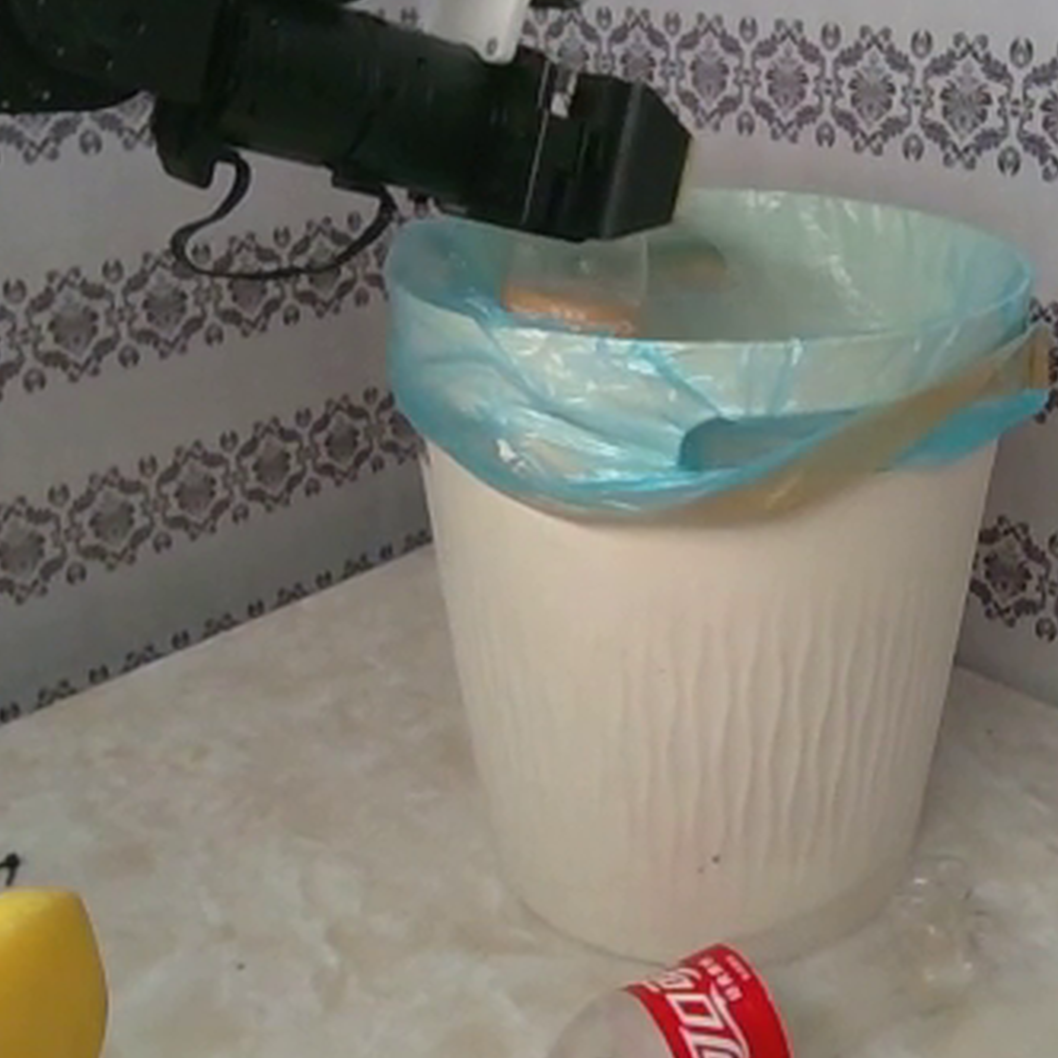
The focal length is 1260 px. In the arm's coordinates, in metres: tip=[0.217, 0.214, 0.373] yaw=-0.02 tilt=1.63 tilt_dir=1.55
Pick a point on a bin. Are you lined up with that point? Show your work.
Bin: pixel (715, 658)
Where the gripper would land if it went straight down: below the picture
Error right in the picture ≈ 0.018 m
Error up in the picture ≈ 0.340 m
Picture right, in the arm's axes = (cos(yaw), sin(yaw)) = (cos(-0.02), sin(-0.02)) = (1.000, -0.020)
Picture up, in the arm's axes = (-sin(yaw), cos(yaw)) = (0.020, 1.000)
Move = error right × picture right + error up × picture up = 0.018 × (1.000, -0.020) + 0.340 × (0.020, 1.000) = (0.025, 0.340) m
Goal = tip + move = (0.217, 0.214) + (0.025, 0.340) = (0.242, 0.554) m
Length of the move = √(0.025² + 0.340²) = 0.341 m
Lined up (within 0.02 m)? 0.341 ≥ 0.02, so no
